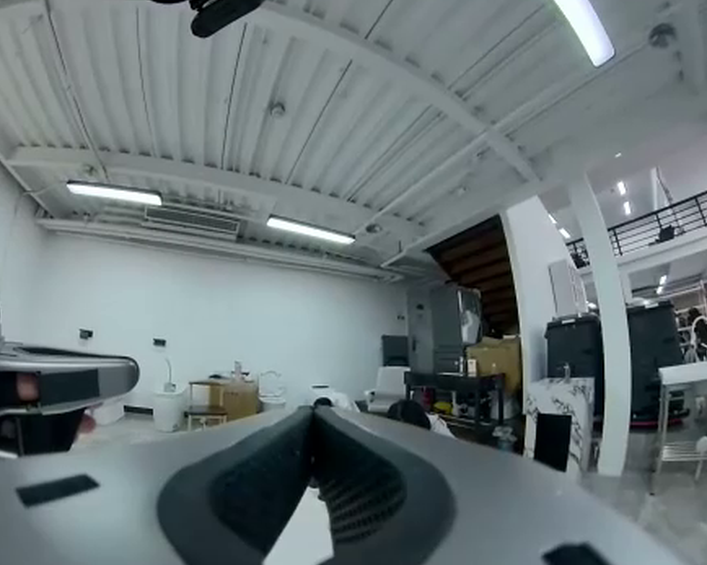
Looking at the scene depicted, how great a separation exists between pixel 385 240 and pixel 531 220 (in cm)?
227.7

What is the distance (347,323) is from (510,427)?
3107 millimetres

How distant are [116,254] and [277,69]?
3.636 m

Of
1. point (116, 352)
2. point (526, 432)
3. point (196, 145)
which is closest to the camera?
point (526, 432)

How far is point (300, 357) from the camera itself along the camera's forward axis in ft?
12.958

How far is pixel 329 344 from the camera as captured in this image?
4.286 m

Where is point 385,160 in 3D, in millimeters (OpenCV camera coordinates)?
(346, -1244, 2398)

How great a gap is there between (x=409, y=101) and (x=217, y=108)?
1.553 metres

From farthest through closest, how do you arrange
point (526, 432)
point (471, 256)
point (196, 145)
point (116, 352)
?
1. point (471, 256)
2. point (116, 352)
3. point (196, 145)
4. point (526, 432)

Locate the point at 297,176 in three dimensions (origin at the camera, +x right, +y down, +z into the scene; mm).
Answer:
(-601, -1187, 2574)

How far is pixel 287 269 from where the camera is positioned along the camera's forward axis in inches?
166.55

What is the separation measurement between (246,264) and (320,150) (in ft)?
7.966

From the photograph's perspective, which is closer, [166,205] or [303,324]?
[166,205]

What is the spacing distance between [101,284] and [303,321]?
11.070ft

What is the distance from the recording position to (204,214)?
9.317ft

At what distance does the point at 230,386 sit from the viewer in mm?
2535

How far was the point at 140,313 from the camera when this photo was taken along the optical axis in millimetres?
2834

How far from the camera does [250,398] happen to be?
268.1 cm

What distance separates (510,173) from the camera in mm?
2449

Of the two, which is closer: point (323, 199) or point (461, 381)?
point (461, 381)

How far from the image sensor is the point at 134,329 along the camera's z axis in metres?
2.727

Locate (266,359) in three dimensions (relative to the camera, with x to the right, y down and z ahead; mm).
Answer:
(-1370, 1230, 3652)

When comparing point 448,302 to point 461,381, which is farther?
point 448,302
